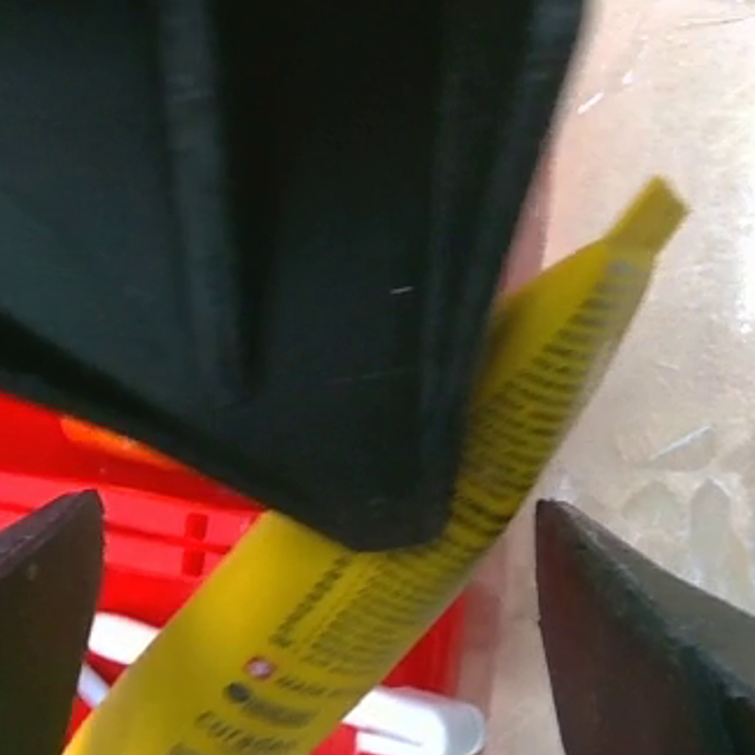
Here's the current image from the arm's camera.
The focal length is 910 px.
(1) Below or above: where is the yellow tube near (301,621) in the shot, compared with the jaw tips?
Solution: below
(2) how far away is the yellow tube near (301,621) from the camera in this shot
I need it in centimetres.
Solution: 12.0 cm
